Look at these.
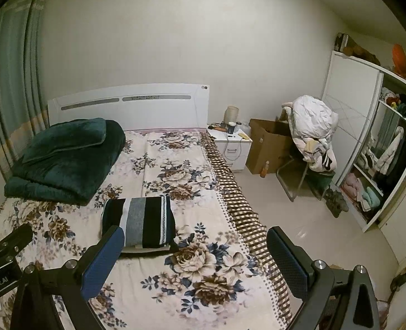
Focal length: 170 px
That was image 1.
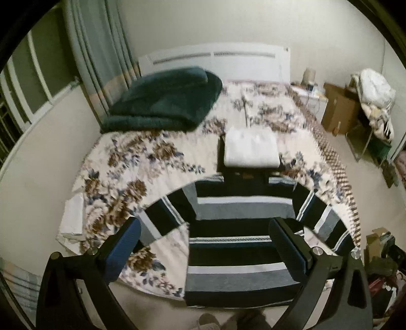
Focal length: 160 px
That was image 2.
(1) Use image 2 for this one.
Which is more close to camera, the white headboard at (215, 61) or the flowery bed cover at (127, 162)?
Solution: the flowery bed cover
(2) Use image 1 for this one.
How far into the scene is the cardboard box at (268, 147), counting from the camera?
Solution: 1.87 metres
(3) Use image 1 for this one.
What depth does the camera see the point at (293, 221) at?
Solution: 1.54 metres
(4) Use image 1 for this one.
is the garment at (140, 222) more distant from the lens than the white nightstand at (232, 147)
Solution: no
